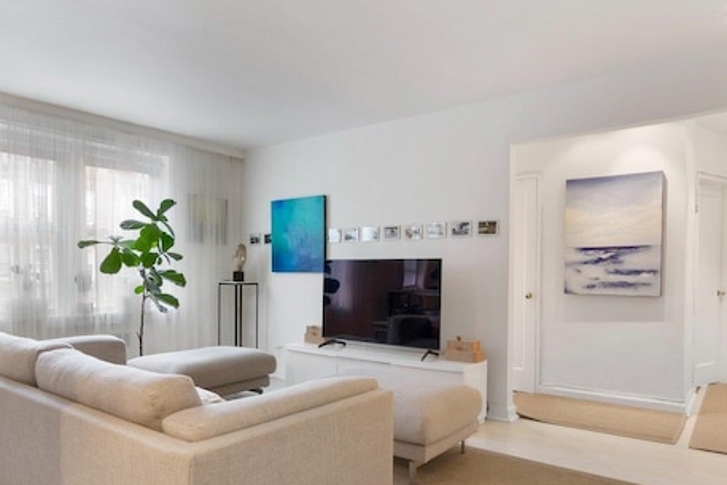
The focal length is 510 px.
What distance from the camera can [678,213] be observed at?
4.47 m

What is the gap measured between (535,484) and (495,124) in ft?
8.88

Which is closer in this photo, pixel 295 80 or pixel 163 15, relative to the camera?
pixel 163 15

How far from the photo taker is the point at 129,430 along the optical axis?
5.01 ft

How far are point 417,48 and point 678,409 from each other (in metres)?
3.69

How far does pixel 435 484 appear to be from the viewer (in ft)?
8.92

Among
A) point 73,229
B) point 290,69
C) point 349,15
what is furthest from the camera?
point 73,229

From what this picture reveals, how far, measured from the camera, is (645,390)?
14.6 feet

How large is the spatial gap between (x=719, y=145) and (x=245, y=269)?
535cm

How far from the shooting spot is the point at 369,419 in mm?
1949

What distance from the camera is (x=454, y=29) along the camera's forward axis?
2.96 metres

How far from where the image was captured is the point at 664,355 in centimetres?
438

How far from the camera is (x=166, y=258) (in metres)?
5.17

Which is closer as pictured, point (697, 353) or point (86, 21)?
point (86, 21)

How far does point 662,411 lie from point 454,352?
2006 mm

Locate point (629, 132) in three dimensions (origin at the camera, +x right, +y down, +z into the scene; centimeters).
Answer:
(246, -100, 469)

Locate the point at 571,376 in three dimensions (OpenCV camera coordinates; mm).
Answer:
(2049, 1317, 4834)

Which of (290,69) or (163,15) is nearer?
(163,15)

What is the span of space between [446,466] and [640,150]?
345 cm

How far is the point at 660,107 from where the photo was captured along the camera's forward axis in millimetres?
3370

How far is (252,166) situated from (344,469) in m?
4.73

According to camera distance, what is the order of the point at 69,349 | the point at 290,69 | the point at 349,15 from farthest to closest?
the point at 290,69, the point at 349,15, the point at 69,349

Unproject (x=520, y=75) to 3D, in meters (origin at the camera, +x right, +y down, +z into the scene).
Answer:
(1.11, -1.17, 3.64)
